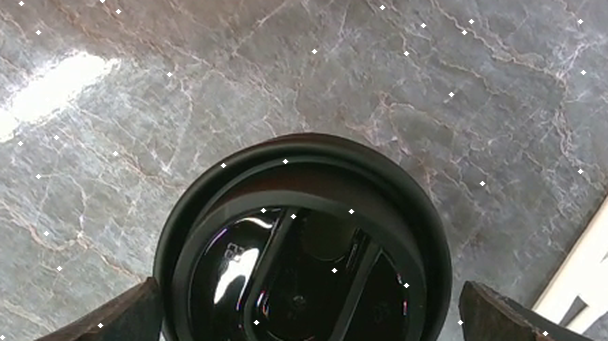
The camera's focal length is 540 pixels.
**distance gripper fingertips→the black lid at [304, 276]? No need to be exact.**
7 mm

